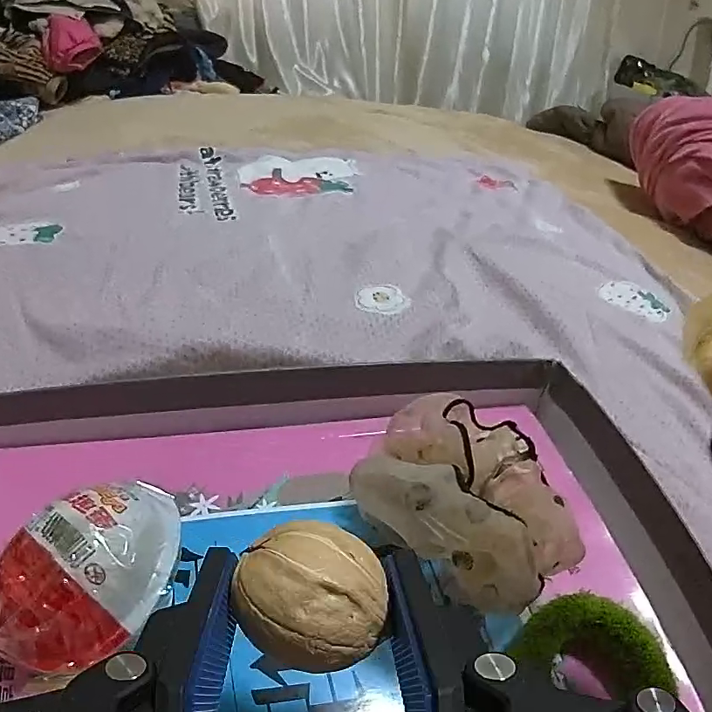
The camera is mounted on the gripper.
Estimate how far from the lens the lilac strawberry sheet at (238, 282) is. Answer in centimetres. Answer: roughly 34.3 cm
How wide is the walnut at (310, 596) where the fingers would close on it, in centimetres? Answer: roughly 3.2 cm
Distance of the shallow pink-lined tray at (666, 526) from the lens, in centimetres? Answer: roughly 19.5 cm
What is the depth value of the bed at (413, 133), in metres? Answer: roughly 0.893 m
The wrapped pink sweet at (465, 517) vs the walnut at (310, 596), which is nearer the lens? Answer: the walnut
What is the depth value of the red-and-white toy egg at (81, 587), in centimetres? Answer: roughly 13.6 cm
